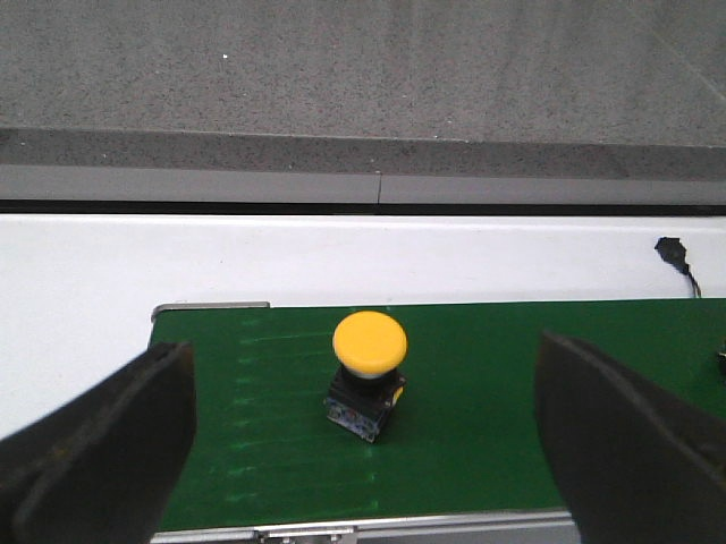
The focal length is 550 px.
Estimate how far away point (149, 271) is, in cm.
50.3
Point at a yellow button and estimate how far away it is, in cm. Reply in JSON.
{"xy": [369, 339], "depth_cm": 28.1}
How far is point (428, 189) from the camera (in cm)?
57.4
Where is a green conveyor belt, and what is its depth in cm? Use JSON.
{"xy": [457, 448], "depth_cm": 32.6}
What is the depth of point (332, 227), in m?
0.565
